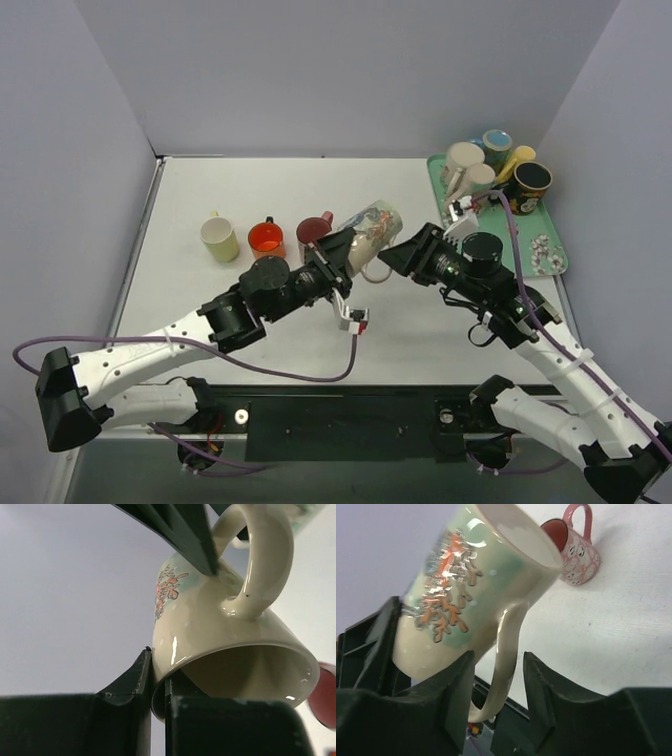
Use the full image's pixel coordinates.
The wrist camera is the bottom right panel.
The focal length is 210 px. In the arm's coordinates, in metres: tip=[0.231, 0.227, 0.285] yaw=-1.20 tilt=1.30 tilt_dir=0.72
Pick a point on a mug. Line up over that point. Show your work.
Mug: at (472, 593)
Where the gripper would land: (639, 671)
Gap right in the picture ≈ 0.019 m (as if seen from straight overhead; perspective puts the point's pixel left of the landing spot)
Gap up in the picture ≈ 0.031 m
Picture right, in the arm's axes = (cos(yaw), sin(yaw)) = (cos(-1.20), sin(-1.20)) = (0.362, -0.932)
Picture up, in the arm's axes = (-sin(yaw), cos(yaw)) = (0.932, 0.362)
Move = gap right × picture right + gap up × picture up = 0.019 × (0.362, -0.932) + 0.031 × (0.932, 0.362) = (0.036, -0.006) m
New position = tip + move = (0.231, 0.227) + (0.036, -0.006) = (0.267, 0.221) m
Length of the move = √(0.036² + (-0.006)²) = 0.036 m
Lined up to begin with (within 0.02 m)? 0.036 ≥ 0.02, so no
